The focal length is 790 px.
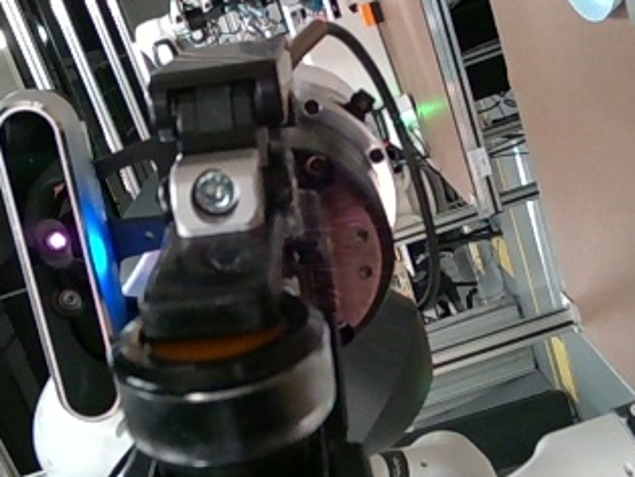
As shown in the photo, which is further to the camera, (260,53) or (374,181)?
(374,181)

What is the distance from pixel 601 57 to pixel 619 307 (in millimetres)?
436

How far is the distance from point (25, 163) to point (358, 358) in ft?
0.71

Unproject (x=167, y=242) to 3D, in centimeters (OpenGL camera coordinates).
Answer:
(-2.7, -0.1, -14.0)

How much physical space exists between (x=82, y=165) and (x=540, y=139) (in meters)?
1.19

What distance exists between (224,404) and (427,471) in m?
0.80

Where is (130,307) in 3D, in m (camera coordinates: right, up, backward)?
(-0.060, -0.022, -0.254)

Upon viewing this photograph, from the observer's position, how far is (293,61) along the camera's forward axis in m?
0.25

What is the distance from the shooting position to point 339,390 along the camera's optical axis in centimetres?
15.9

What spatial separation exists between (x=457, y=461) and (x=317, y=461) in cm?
80.2

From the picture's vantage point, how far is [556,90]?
1166mm

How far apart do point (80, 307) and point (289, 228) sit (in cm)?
13.4

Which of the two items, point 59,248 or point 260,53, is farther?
point 59,248

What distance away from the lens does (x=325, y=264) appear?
0.750 ft

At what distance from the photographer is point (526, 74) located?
4.232 ft

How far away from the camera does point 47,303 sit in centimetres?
26.4

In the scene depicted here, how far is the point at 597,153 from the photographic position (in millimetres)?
1090

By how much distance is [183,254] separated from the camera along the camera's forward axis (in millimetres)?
135

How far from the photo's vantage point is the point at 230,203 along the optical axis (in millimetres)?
140

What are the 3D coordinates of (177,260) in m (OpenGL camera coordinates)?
(-0.024, -0.004, -0.134)
